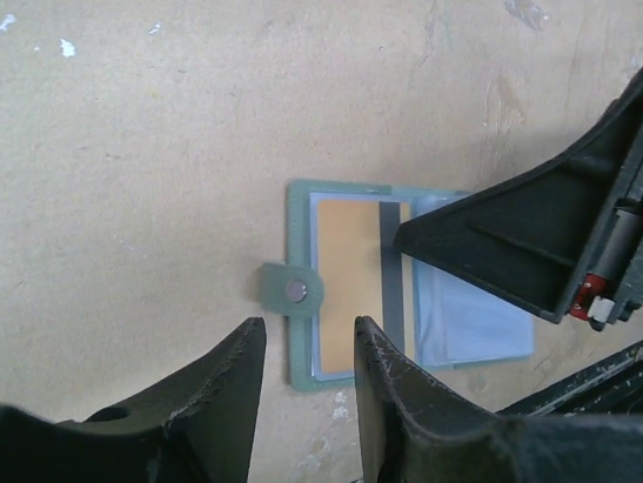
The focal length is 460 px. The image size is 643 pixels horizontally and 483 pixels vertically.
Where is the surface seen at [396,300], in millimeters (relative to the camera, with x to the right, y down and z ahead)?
(41, 32, 251)

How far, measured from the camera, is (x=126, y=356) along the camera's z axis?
0.647 ft

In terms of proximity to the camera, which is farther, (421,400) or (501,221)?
(501,221)

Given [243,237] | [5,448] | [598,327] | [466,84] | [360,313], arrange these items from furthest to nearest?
[466,84], [360,313], [243,237], [598,327], [5,448]

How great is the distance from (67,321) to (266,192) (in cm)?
10.2

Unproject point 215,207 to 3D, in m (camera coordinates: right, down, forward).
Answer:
(-0.049, -0.016, 0.214)

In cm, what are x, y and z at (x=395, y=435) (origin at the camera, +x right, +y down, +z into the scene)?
(1.0, 2.7, 6.3)

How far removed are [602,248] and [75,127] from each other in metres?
0.218

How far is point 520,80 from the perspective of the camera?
29.2 centimetres

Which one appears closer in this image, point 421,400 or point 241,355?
point 421,400

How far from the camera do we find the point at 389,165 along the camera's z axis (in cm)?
25.2

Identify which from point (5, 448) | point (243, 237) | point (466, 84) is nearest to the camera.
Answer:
point (5, 448)

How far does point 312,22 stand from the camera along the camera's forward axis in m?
0.236

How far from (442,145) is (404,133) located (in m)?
0.026

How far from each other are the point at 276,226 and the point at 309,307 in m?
0.043

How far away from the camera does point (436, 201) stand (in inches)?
10.33

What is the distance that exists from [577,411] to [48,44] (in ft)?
1.199

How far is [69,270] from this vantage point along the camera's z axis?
19.0cm

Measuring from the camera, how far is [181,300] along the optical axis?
207 millimetres

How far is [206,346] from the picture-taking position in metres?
0.211

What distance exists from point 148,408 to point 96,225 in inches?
5.50

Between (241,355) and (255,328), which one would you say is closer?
(241,355)

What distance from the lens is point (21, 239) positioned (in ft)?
0.602
